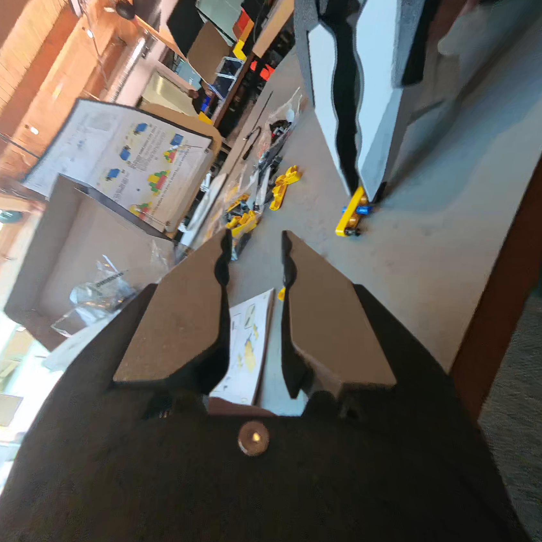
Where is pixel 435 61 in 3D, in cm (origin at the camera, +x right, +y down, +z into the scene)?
(8.3, -10.8, 13.2)

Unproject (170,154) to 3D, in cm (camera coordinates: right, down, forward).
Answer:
(-24.0, -27.8, 58.6)

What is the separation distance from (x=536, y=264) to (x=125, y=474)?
0.141 m

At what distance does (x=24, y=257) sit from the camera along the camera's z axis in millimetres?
485

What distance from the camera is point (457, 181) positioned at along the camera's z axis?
13.1cm

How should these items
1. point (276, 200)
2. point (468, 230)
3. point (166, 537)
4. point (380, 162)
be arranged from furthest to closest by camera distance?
point (276, 200), point (380, 162), point (468, 230), point (166, 537)

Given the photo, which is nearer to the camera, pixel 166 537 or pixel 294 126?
pixel 166 537

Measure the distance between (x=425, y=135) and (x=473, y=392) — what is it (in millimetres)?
141

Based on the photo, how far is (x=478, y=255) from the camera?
11.1cm

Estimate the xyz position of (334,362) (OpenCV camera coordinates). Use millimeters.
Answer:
(16, 23, 70)

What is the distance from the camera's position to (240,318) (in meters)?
0.255

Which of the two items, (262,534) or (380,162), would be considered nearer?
(262,534)

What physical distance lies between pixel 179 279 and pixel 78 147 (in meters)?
0.762

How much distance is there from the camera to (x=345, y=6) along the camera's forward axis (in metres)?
0.136

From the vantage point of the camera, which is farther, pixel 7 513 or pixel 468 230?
pixel 468 230

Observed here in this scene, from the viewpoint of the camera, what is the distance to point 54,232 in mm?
497

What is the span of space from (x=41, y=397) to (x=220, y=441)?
17.355 feet

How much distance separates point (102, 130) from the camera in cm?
60.5

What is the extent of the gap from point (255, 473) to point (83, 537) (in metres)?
0.027

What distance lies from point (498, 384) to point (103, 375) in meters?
0.821

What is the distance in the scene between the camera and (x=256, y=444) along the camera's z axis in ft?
0.177

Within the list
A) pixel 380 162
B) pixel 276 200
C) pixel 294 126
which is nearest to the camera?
pixel 380 162

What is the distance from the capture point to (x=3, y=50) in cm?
293.4
